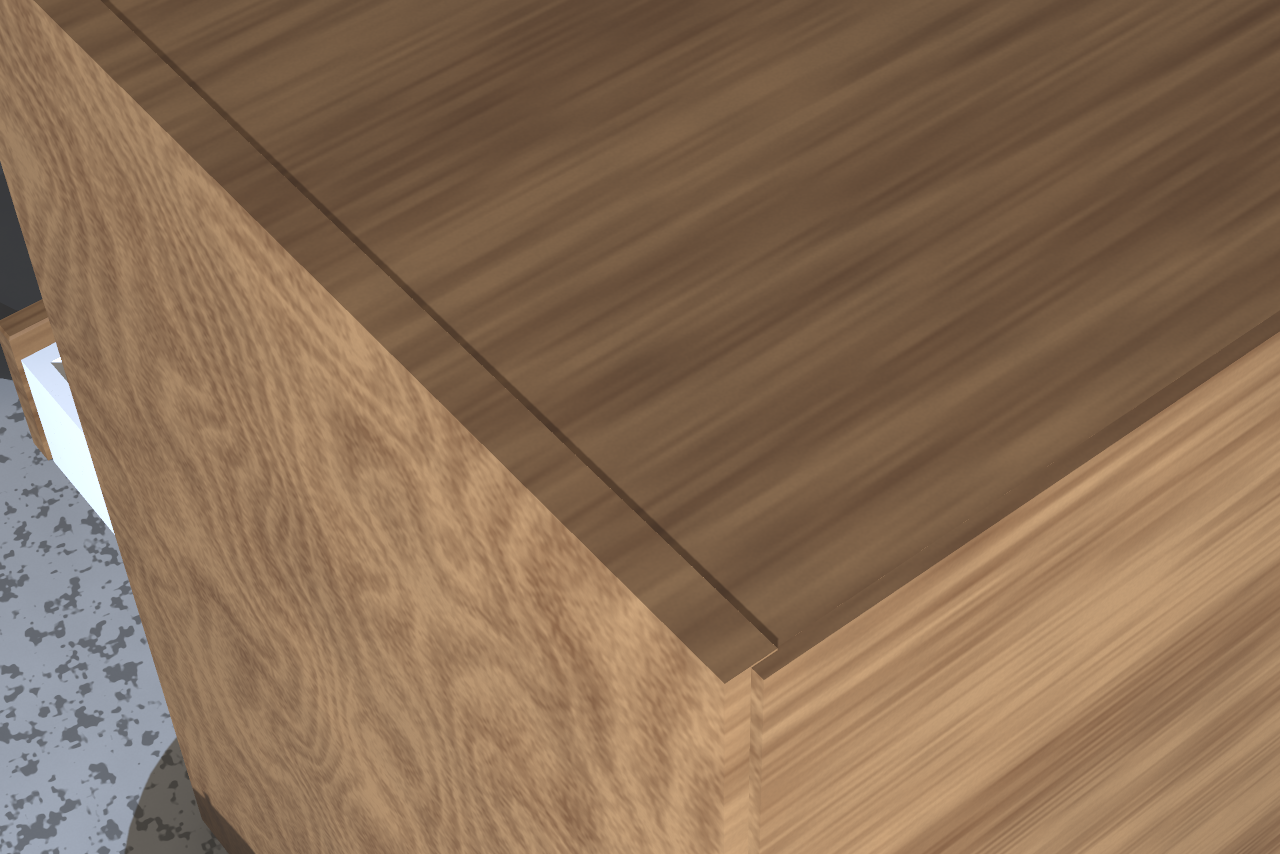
- measured depth of the point at x=238, y=776: 80 centimeters.
- the point at x=321, y=265 / the point at x=238, y=776 distance: 36 centimeters.
- measured depth of the point at x=321, y=265: 48 centimeters.
- 3D dist the point at x=1037, y=2 to the point at x=199, y=194: 20 centimeters.
- the point at x=372, y=647 distance from lens: 58 centimeters.
